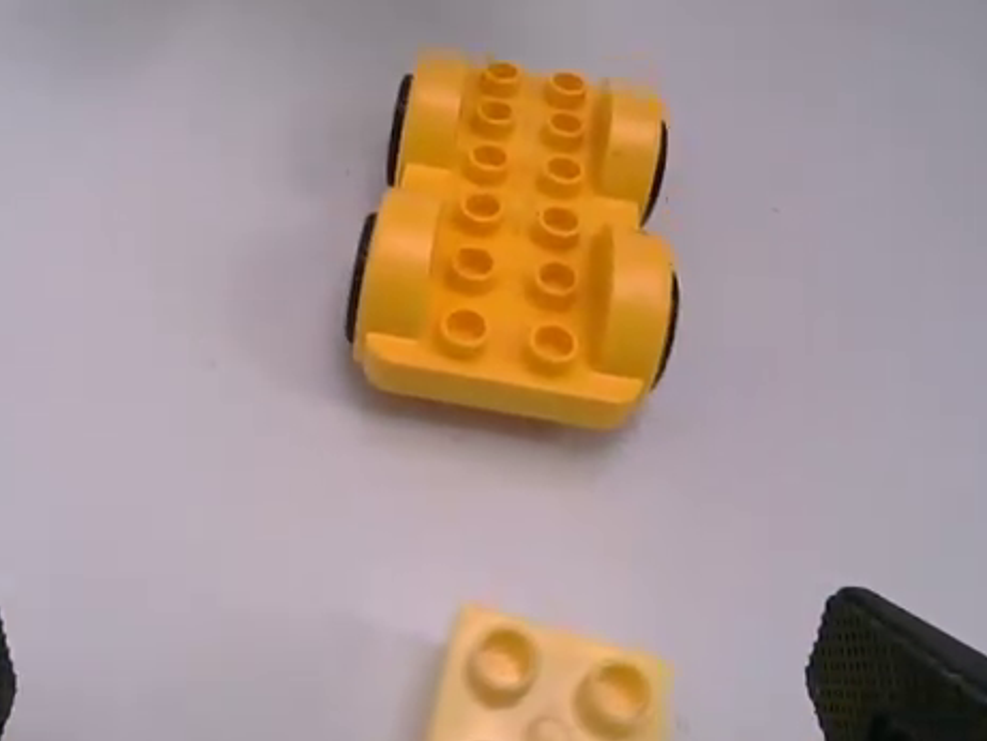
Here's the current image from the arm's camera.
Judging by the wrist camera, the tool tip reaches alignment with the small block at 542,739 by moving down.
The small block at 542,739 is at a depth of 0.113 metres.
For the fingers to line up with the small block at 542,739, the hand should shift 0.018 metres to the right.
